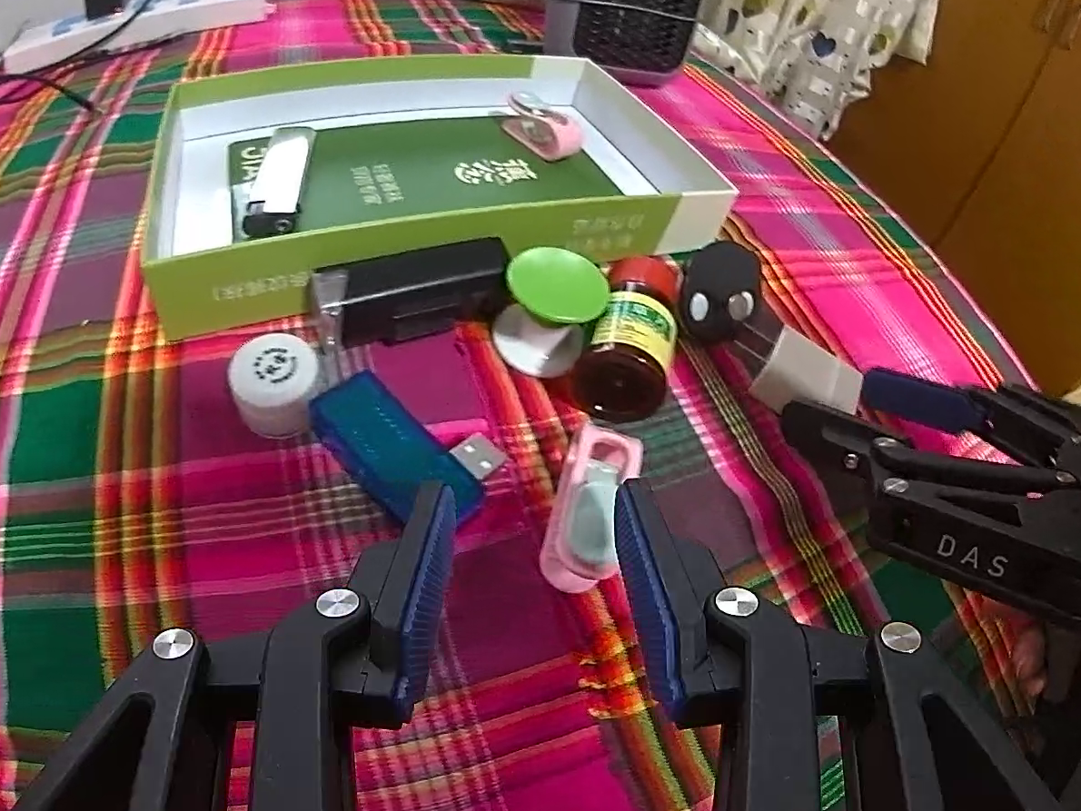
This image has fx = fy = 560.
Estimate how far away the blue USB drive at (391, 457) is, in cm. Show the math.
Real size: about 2.4 cm
Endpoints: (361, 488), (423, 426)
Size in pixels = sqrt((423 - 361)^2 + (488 - 426)^2) = 88 px
Distance = focal length * real size / size in pixels = 560 * 2.4 / 88 = 15.3 cm
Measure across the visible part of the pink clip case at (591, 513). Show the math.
Real size: about 4.7 cm
Endpoints: (572, 594), (611, 430)
Size in pixels = sqrt((611 - 572)^2 + (594 - 430)^2) = 169 px
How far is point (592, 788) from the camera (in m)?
0.11
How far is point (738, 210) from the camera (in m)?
0.29
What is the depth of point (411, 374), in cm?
17.8
